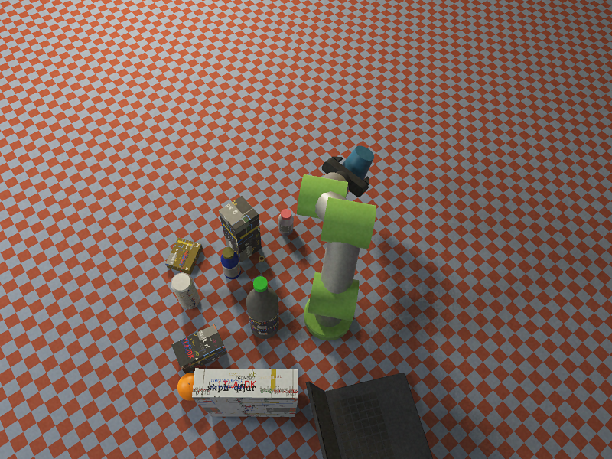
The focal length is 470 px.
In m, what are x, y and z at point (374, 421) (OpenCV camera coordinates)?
(0.167, 0.470, 1.150)

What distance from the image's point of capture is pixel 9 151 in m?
1.498

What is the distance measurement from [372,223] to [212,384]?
462mm

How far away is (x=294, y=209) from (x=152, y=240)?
42.9 centimetres

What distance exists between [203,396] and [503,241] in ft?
3.250

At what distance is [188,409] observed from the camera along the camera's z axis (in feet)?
3.795

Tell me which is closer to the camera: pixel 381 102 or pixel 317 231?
pixel 317 231

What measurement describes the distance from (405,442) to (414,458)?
3.8 centimetres

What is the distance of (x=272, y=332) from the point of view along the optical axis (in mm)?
1220

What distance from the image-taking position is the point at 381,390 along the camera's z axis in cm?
118.7

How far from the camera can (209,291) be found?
1304 millimetres

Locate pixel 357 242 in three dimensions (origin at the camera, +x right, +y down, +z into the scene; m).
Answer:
(0.113, 0.028, 1.030)

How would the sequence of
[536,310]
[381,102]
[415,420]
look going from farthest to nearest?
1. [381,102]
2. [536,310]
3. [415,420]

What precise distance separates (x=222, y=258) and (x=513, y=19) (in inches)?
61.85

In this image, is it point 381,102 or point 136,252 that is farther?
point 381,102

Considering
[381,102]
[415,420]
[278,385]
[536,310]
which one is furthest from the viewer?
[381,102]

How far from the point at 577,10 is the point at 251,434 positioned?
2070mm

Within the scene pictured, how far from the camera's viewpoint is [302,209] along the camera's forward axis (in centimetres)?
111.6

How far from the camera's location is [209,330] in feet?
3.867

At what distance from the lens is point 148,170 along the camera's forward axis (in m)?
1.488

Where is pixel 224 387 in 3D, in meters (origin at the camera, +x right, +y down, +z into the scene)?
(-0.158, 0.306, 0.911)

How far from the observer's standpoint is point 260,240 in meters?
1.329
